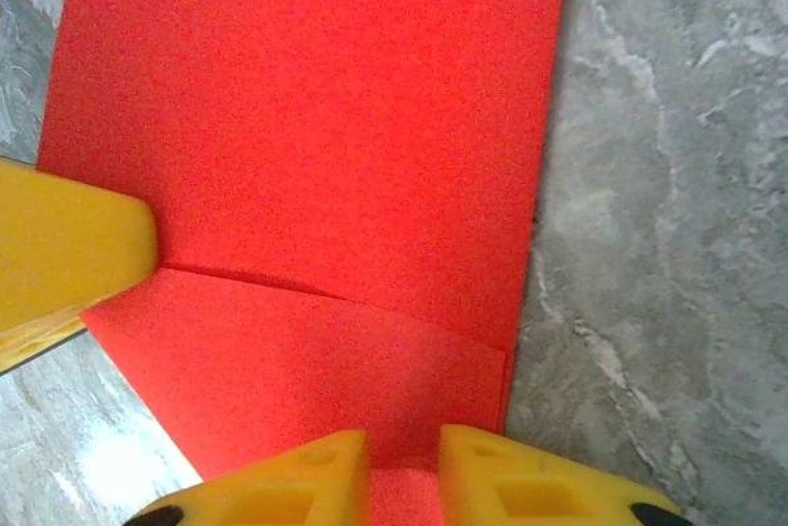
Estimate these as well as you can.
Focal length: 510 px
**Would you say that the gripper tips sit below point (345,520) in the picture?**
nope

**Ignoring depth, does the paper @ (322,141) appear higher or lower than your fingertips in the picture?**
higher

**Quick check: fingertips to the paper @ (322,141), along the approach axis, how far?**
0.022 m

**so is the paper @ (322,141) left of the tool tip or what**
yep

